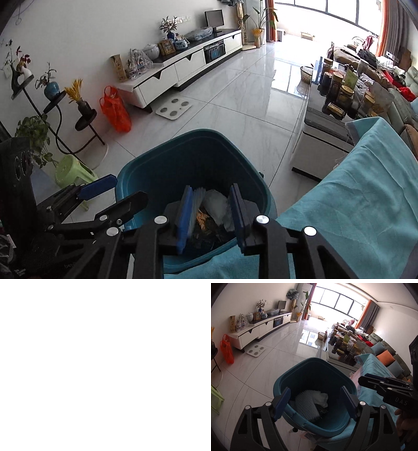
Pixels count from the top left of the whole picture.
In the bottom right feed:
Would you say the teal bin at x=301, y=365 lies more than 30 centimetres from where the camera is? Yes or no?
No.

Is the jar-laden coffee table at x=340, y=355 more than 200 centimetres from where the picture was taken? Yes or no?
No.

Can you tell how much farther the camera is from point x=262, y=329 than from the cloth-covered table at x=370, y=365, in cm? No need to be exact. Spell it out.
Ninety-six centimetres.

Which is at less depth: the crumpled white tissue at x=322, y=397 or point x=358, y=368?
The crumpled white tissue at x=322, y=397.

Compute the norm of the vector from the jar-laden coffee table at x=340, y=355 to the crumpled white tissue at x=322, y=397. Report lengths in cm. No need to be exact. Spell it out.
Seventy-four centimetres.

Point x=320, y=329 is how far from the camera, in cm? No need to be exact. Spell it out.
Two hundred seventy-six centimetres.

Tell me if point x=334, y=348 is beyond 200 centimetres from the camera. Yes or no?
No.

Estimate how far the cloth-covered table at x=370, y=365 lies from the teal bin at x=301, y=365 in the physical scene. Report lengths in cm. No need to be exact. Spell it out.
Twenty-six centimetres.

